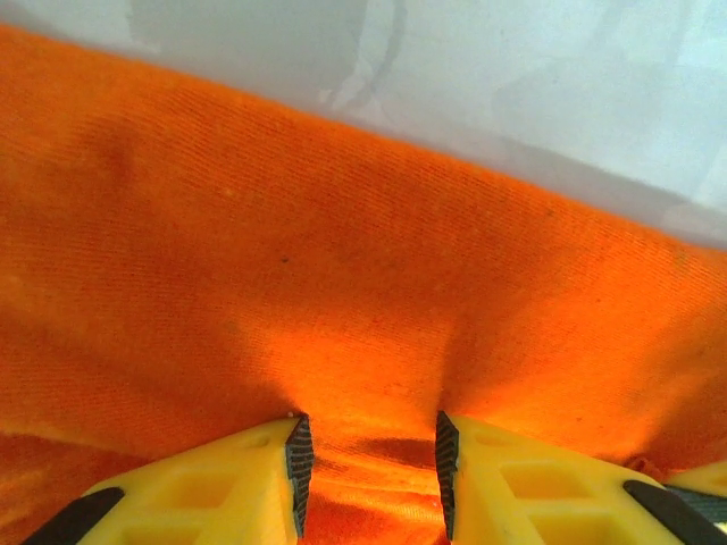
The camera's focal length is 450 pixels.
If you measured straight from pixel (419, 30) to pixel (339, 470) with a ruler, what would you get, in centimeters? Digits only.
8.8
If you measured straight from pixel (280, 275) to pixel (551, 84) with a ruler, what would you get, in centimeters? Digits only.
5.3
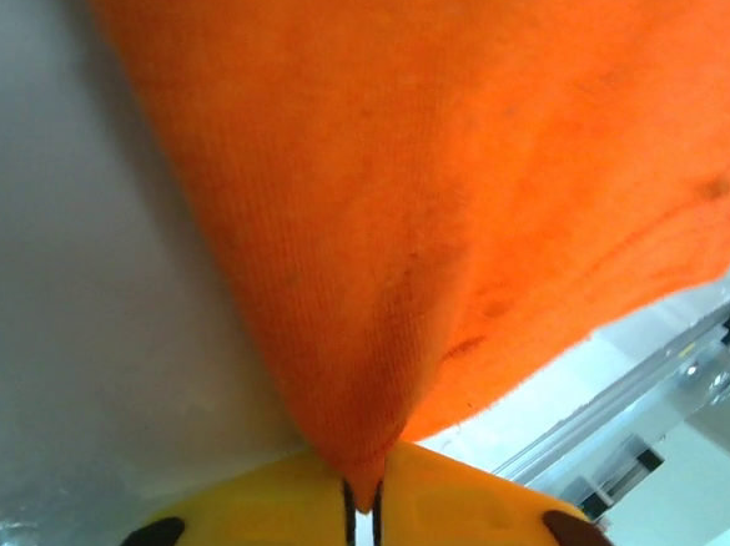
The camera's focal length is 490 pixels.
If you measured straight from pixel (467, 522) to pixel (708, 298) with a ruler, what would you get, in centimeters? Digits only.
23.0
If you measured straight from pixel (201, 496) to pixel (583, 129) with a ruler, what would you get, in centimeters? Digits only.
9.5
